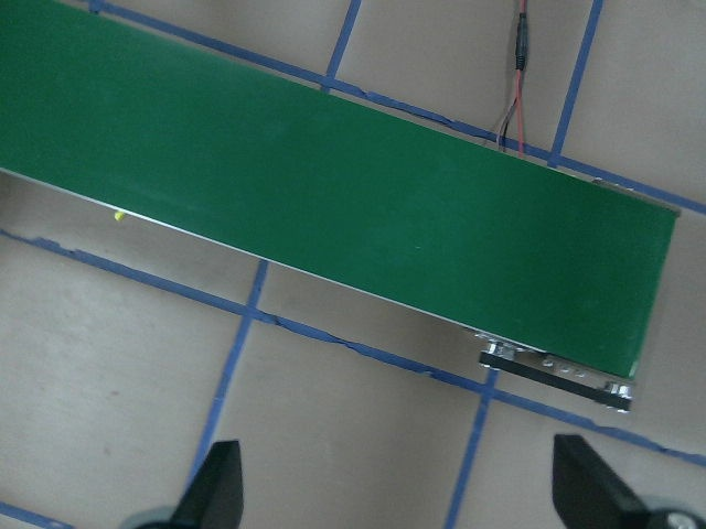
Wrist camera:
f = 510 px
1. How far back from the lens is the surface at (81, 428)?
0.476 metres.
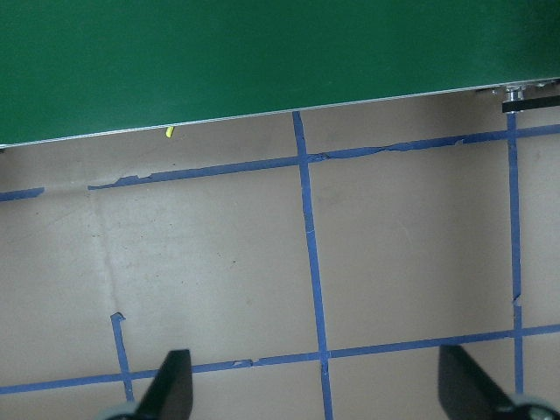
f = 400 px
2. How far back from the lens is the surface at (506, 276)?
0.487 metres.
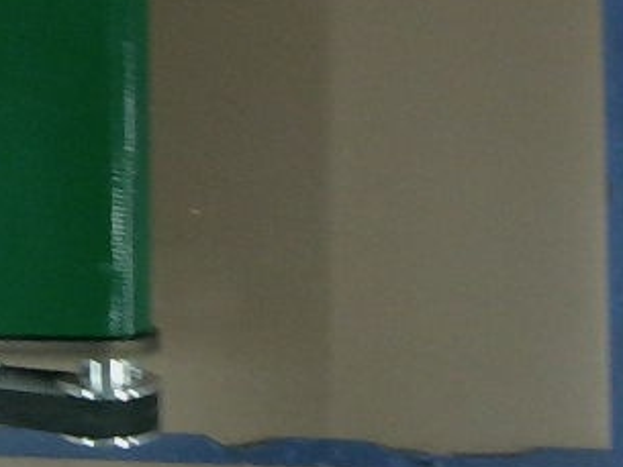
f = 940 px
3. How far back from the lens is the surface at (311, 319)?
0.324 metres.
